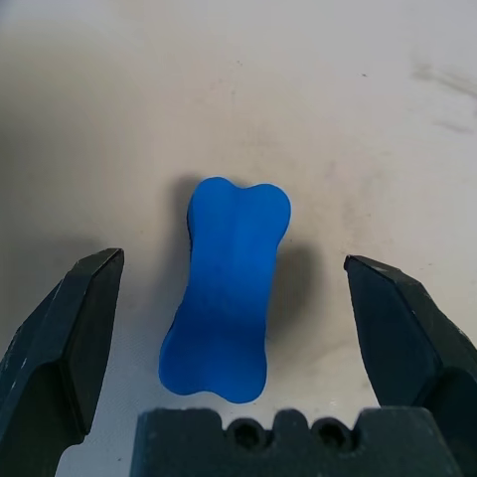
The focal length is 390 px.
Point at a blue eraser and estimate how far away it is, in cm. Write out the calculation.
Position in the image: (214, 347)
Edge pixels: (209, 391), (239, 188)
Apparent span = sqrt((239 - 209)**2 + (391 - 188)**2) = 205 px
Physical span ~ 7.3 cm
Depth = focal length * physical span / apparent span = 390 * 7.3 / 205 = 13.9 cm
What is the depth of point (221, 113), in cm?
16.6
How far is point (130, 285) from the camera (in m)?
0.158
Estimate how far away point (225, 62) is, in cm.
16.8
